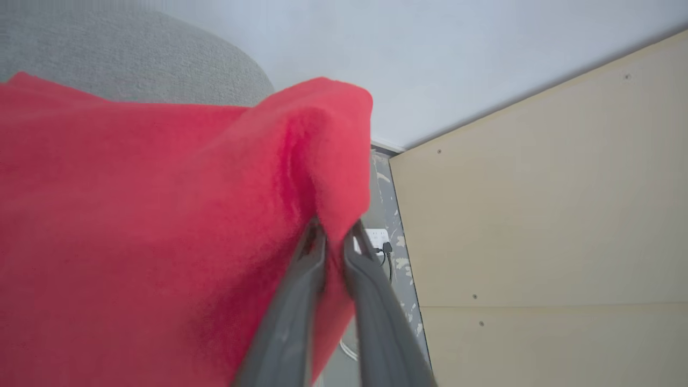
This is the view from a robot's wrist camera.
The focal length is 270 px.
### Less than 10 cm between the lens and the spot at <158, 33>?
no

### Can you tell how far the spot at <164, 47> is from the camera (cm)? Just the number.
19.1

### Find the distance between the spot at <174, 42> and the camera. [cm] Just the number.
20.0

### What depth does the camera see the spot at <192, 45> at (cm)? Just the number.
21.2

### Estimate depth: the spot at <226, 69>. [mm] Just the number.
239

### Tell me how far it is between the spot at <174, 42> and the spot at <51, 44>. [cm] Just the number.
7.8

